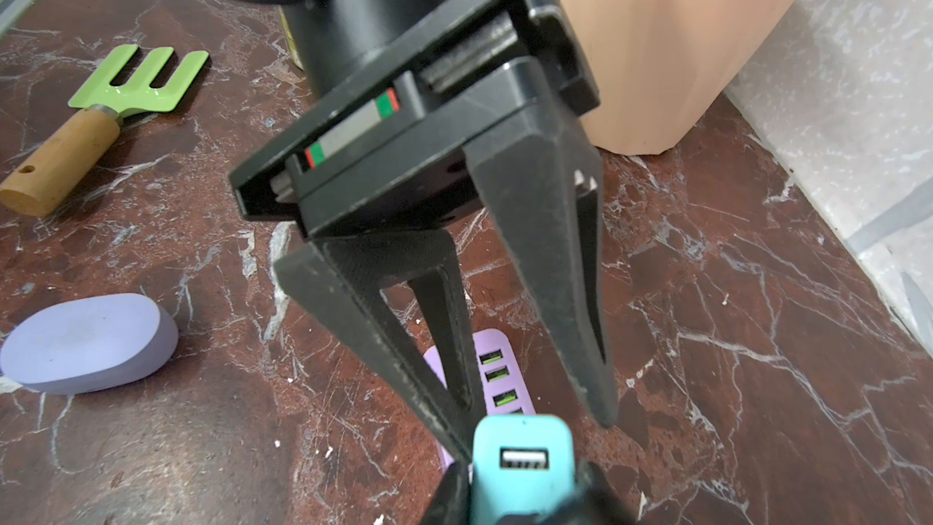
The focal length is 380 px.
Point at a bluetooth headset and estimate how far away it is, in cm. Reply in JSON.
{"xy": [88, 344], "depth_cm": 18.0}
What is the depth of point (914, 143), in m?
0.334
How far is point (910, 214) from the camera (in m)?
0.340
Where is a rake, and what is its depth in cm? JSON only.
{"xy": [99, 121], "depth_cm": 25.9}
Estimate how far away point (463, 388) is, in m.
0.131
